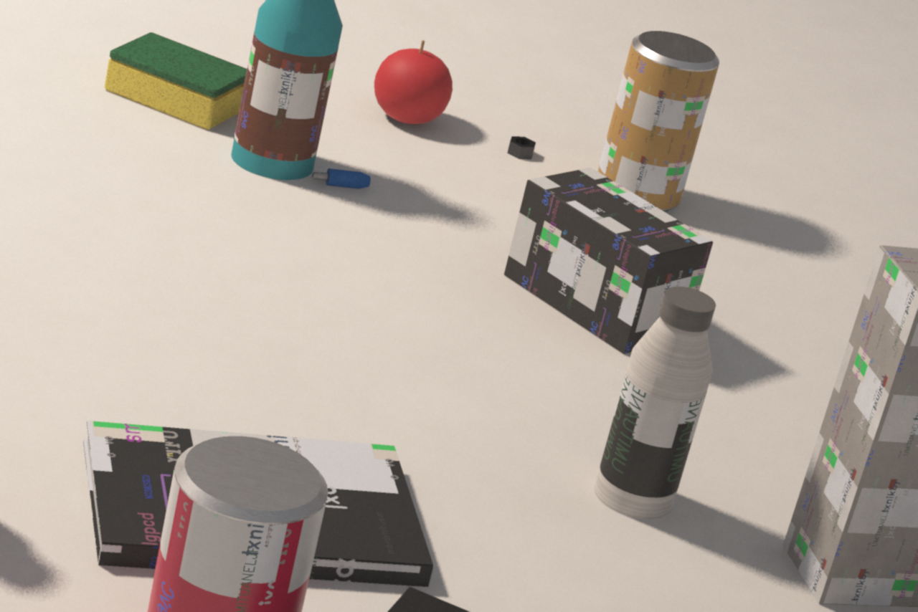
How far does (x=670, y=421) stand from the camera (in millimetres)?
1405

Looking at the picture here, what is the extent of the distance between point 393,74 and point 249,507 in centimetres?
76.1

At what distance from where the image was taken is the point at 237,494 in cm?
115.5

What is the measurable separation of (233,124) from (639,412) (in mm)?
526

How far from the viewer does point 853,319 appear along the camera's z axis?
5.717ft

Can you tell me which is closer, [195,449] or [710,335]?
[195,449]

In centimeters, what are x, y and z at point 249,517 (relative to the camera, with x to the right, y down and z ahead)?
(-9.7, 9.8, 114.5)

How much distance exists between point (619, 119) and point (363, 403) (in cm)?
42.1

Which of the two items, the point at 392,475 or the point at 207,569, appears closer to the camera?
the point at 207,569

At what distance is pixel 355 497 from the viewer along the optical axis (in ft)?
4.46

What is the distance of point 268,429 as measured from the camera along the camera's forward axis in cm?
143.4

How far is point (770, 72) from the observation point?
7.106ft

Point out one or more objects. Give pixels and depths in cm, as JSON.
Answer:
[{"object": "can", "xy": [659, 116], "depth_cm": 179.4}, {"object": "plug", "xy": [343, 178], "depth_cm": 175.0}]

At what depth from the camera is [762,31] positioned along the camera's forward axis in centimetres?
226.2

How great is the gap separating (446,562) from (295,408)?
0.17 m

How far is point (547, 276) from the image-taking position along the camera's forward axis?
1655 millimetres

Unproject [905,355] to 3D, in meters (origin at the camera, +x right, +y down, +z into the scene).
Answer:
(0.239, 0.027, 1.321)

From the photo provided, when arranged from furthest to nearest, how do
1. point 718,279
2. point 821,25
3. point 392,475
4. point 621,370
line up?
point 821,25, point 718,279, point 621,370, point 392,475
